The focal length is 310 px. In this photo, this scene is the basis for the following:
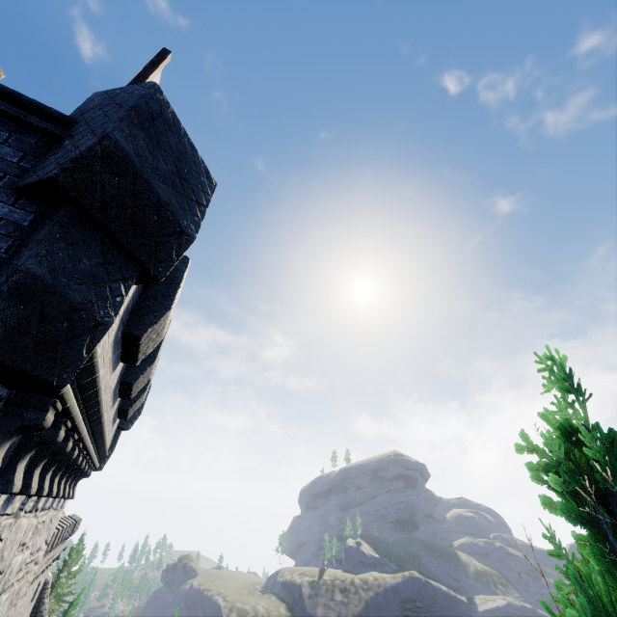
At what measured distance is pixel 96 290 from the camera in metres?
2.85

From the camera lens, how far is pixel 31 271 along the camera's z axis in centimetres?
236

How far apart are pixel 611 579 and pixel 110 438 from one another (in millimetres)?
11267

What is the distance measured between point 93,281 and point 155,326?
2342mm

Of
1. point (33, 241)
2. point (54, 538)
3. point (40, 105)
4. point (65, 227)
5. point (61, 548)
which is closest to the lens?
point (33, 241)

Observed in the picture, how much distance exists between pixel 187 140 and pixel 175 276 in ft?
7.86

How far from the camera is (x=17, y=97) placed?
3.15m

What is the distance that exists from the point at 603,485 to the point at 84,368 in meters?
4.41

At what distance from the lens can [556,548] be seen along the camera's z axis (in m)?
1.90

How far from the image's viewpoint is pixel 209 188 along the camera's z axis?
425cm

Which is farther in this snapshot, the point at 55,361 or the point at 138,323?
the point at 138,323

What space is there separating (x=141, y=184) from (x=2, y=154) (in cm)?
112

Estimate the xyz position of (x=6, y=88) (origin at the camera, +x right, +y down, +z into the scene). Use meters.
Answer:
(-3.07, -2.24, 3.13)

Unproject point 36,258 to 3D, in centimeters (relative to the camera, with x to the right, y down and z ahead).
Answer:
(-212, -39, 240)

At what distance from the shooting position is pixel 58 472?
5801 millimetres

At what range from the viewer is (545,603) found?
168 cm

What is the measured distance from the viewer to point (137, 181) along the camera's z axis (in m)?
3.08

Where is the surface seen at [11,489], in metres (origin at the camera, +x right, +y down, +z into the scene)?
(-3.26, 1.98, 3.38)

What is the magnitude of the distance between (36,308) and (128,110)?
2.08 metres

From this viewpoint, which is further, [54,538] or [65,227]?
[54,538]

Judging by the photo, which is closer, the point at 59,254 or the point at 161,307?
the point at 59,254

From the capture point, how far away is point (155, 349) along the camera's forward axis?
721cm

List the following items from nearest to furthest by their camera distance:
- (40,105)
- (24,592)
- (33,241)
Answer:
(33,241)
(40,105)
(24,592)
